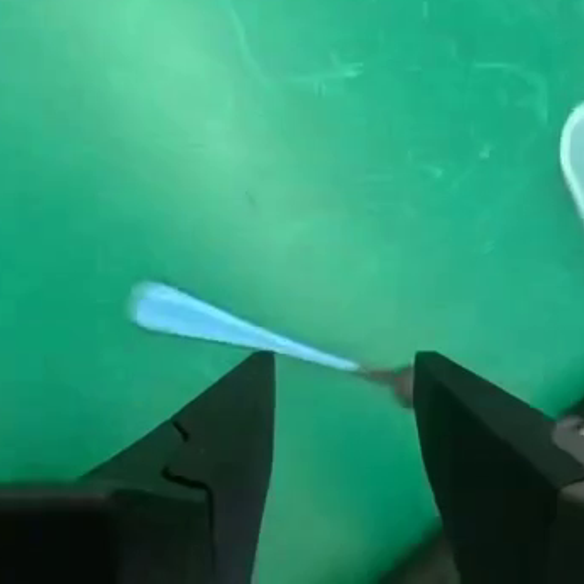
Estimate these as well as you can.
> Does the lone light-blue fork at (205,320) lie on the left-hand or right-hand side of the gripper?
Left
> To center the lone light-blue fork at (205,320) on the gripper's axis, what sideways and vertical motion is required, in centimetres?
Left by 4.7 cm; down by 3.7 cm
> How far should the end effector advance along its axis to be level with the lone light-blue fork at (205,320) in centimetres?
10.7 cm
